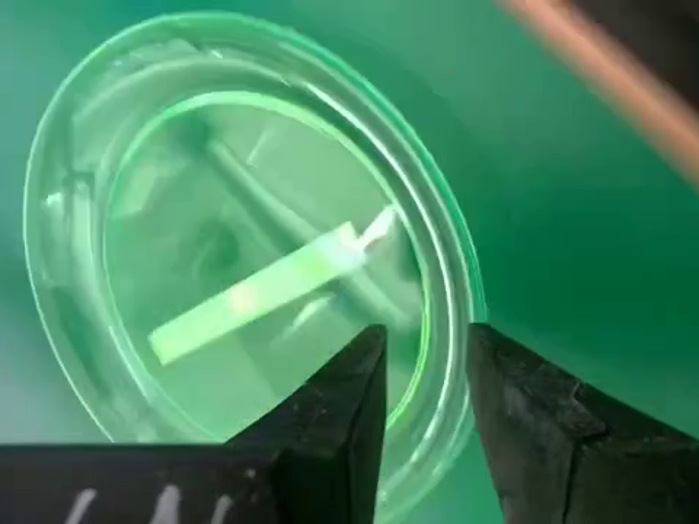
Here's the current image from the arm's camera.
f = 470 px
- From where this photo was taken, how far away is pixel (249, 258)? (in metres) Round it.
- 0.16 metres
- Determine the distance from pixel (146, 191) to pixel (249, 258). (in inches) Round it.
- 2 inches
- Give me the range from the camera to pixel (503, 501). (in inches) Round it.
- 3 inches
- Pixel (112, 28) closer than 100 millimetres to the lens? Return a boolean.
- false
